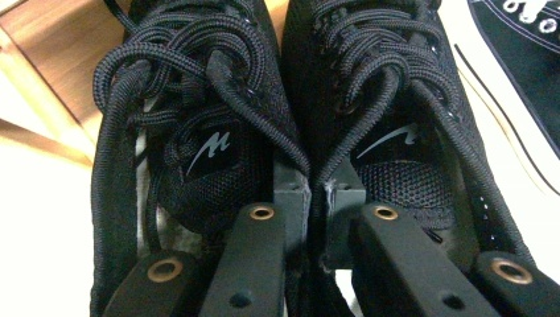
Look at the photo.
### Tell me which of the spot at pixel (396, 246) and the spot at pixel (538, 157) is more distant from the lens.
The spot at pixel (538, 157).

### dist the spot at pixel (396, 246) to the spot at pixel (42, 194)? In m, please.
Around 0.259 meters.

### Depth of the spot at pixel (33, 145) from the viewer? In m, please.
Around 0.158 meters.

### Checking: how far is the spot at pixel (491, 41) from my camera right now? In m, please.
Around 0.230 meters.

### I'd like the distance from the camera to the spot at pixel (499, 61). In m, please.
Around 0.227 meters.

